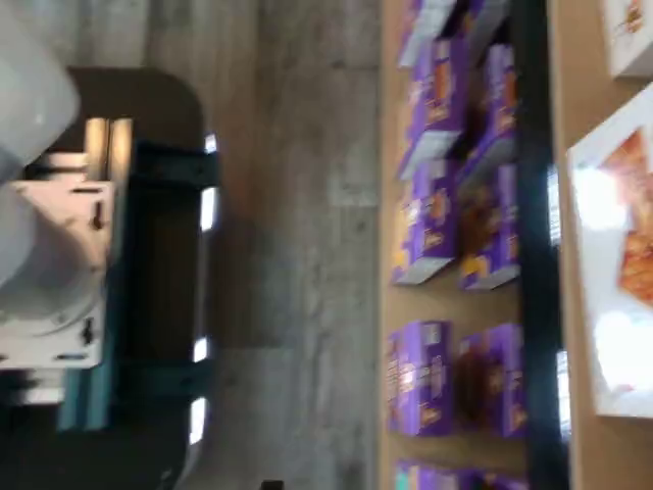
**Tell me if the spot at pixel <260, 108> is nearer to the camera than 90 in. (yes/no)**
yes

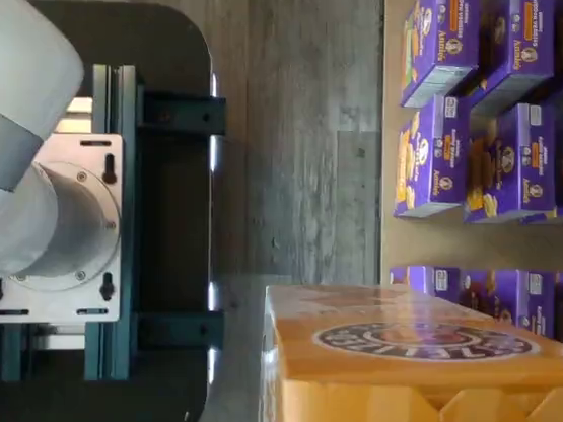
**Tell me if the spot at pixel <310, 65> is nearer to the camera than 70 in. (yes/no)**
yes

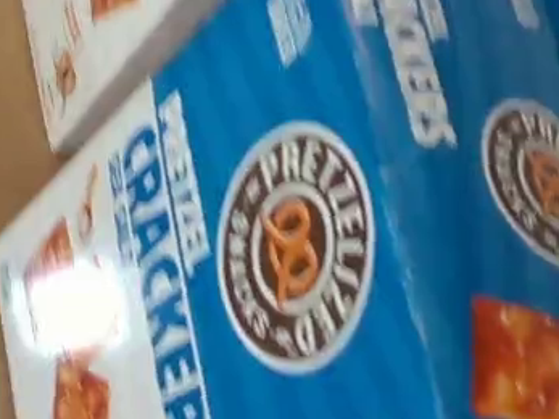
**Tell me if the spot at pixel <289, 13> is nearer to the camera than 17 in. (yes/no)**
yes

